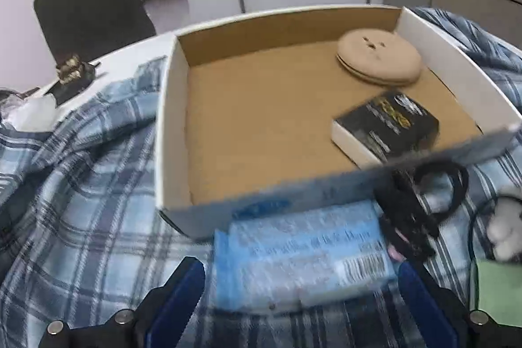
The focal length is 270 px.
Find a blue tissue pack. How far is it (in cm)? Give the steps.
Position in the image: (302, 259)
Edges: (291, 213), (306, 306)
Apparent span = sqrt((306 - 291)^2 + (306 - 213)^2) = 94 px
True span: about 4.4 cm
Distance = focal length * true span / apparent span = 270 * 4.4 / 94 = 12.6 cm
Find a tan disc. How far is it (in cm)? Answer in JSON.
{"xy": [380, 58], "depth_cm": 21.7}
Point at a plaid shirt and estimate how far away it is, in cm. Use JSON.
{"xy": [79, 223], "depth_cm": 15.0}
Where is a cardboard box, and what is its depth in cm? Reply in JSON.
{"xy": [173, 134], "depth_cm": 15.5}
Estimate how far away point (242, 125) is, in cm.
19.2
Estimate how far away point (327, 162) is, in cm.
17.4
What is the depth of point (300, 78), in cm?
22.2
